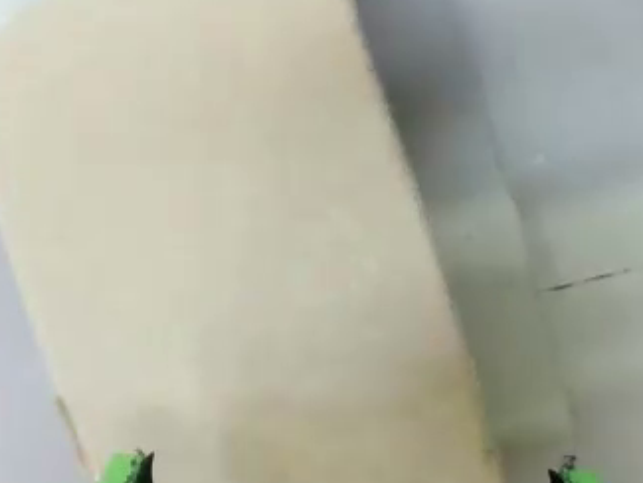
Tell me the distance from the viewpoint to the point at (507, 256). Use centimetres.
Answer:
approximately 24.6 cm
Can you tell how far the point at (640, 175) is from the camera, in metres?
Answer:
approximately 0.231 m
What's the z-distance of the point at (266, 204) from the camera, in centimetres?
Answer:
approximately 13.2 cm
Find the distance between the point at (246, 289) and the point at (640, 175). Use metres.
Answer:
approximately 0.158 m
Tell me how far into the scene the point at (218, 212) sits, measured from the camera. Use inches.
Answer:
approximately 5.5 in
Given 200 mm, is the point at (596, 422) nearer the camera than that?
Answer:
nope
